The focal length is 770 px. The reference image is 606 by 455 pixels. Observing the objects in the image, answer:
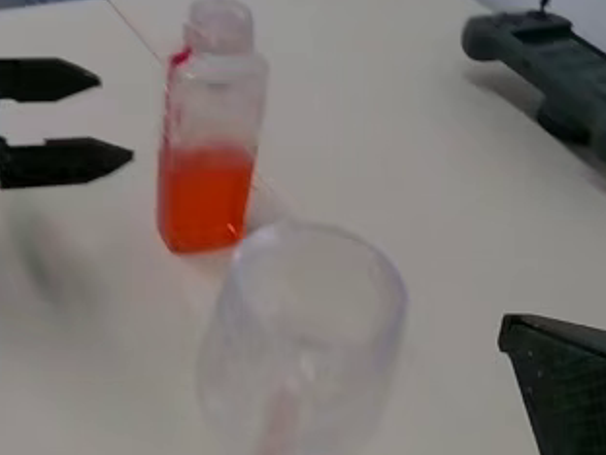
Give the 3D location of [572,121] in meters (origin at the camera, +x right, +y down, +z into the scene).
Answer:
(0.216, -0.085, 0.674)

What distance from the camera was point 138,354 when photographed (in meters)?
0.424

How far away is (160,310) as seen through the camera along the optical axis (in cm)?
45.5

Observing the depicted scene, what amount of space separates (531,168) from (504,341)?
1.836 feet

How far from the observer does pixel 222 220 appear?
49.3 centimetres

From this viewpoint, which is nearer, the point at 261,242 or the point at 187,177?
the point at 261,242

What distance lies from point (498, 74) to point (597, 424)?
27.96 inches

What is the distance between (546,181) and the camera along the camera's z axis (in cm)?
63.7

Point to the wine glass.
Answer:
(298, 349)

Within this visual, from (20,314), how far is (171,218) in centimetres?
11.3

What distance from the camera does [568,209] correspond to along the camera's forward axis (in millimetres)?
613

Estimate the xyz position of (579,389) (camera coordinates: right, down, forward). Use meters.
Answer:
(0.031, 0.019, 0.092)

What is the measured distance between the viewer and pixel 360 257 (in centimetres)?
25.7

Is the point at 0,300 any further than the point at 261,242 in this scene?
Yes

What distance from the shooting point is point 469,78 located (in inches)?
29.60

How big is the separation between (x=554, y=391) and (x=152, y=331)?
1.197ft

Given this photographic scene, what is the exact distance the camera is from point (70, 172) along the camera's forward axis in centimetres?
41.5
